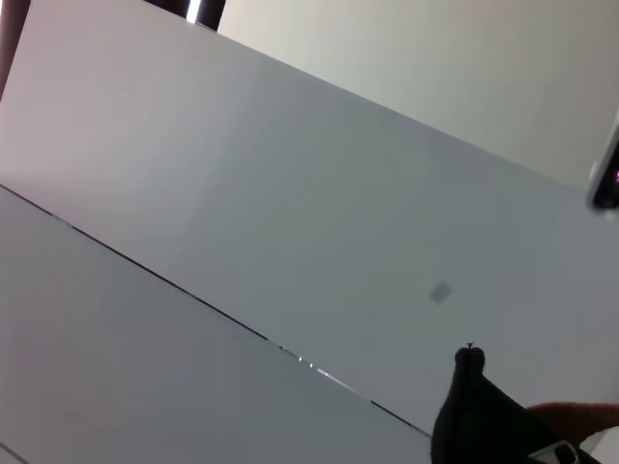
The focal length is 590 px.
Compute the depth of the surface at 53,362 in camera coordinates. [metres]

About 0.732 metres

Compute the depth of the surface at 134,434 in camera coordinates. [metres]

About 0.673 metres

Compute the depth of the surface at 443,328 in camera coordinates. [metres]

About 0.833 metres

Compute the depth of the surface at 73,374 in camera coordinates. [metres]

About 0.724 metres

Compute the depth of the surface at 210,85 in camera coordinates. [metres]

About 0.909 metres

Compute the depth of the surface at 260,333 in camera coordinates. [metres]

About 0.931 metres

